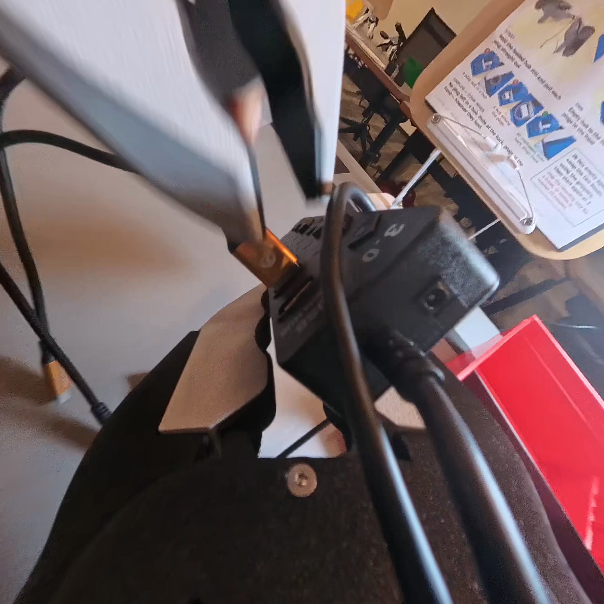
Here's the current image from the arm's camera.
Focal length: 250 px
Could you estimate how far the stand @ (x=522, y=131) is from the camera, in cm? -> about 33.3 cm
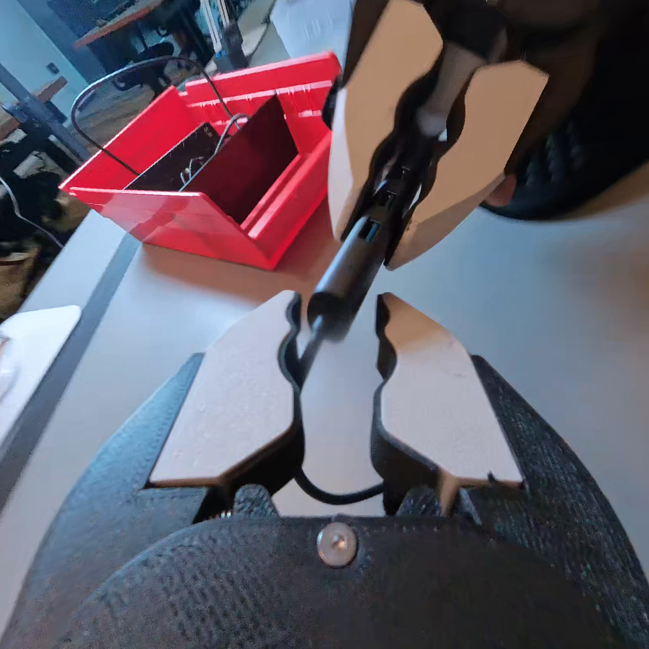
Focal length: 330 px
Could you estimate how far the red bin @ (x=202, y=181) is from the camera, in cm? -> about 34.0 cm
